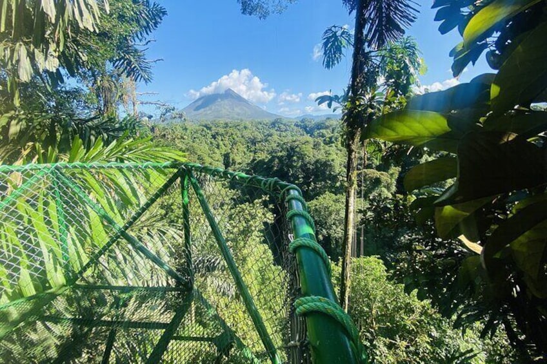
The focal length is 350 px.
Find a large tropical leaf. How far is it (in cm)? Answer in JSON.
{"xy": [419, 129], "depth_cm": 85.4}
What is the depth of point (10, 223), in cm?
200.0
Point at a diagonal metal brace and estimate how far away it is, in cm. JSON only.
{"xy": [121, 230], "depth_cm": 216.8}
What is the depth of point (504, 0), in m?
0.76
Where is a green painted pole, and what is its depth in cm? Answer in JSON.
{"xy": [237, 275], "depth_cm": 163.6}
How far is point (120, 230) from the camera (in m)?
2.16
